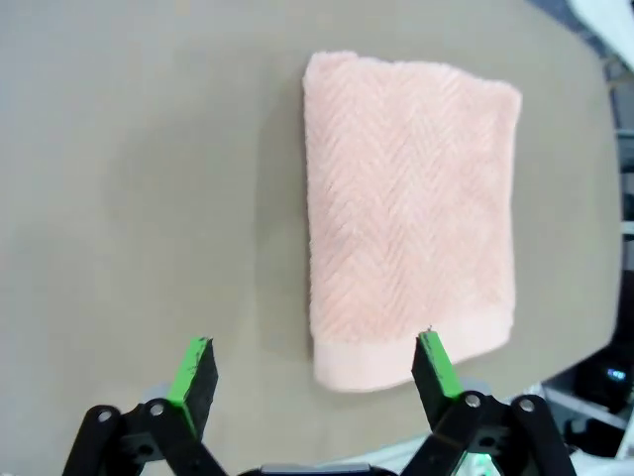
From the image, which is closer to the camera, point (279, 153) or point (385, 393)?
point (279, 153)

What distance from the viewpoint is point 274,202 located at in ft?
0.960

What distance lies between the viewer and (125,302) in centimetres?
25.2

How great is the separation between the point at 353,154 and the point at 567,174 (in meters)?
0.407

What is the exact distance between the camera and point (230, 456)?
28.5 centimetres

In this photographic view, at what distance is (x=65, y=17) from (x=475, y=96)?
14.74 inches

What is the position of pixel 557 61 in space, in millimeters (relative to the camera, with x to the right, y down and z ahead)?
(394, -298, 440)

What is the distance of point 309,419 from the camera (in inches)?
12.27

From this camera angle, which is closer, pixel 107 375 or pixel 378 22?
pixel 107 375

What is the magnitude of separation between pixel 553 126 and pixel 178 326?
541 millimetres

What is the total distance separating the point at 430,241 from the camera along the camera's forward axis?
279mm

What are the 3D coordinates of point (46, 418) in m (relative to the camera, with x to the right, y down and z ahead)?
(-0.237, 0.153, 0.223)

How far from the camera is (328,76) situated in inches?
9.97

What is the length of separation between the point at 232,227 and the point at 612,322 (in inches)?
29.16

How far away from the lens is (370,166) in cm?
25.0

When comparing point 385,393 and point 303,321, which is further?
point 385,393

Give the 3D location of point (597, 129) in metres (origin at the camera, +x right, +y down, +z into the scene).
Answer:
(0.516, -0.210, 0.490)

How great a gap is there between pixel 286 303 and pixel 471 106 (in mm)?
235

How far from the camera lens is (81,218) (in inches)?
9.36

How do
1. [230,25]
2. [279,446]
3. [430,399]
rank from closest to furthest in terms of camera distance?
[430,399]
[230,25]
[279,446]

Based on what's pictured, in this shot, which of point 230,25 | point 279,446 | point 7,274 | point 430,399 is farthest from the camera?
point 279,446

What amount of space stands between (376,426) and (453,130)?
0.298m

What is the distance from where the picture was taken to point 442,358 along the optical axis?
125mm
